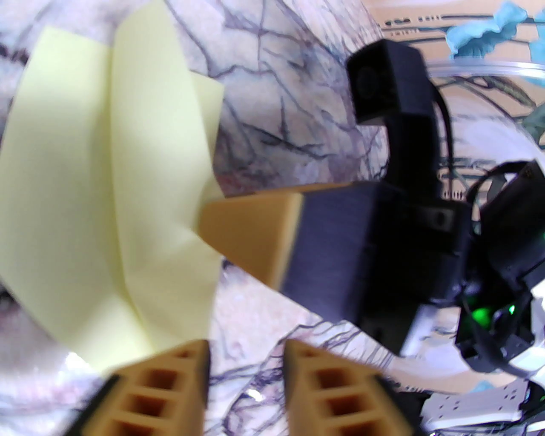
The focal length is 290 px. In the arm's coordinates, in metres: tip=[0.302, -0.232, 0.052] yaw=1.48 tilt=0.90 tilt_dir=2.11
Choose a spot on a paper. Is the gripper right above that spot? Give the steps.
Paper: at (65, 238)
Going straight down, the gripper lands at: (173, 314)
Offset right in the picture ≈ -0.043 m
Offset up in the picture ≈ 0.035 m
Picture right, in the arm's axes = (cos(yaw), sin(yaw)) = (cos(1.48), sin(1.48)) = (0.091, 0.996)
Picture up, in the arm's axes = (-sin(yaw), cos(yaw)) = (-0.996, 0.091)
Move = offset right * picture right + offset up * picture up = -0.043 * (0.091, 0.996) + 0.035 * (-0.996, 0.091) = (-0.039, -0.040) m
New position = tip + move = (0.302, -0.232) + (-0.039, -0.040) = (0.263, -0.272) m
Distance to move = sqrt((-0.039)^2 + (-0.040)^2) = 0.056 m
Lined up (within 0.02 m)? 0.056 >= 0.02, so no
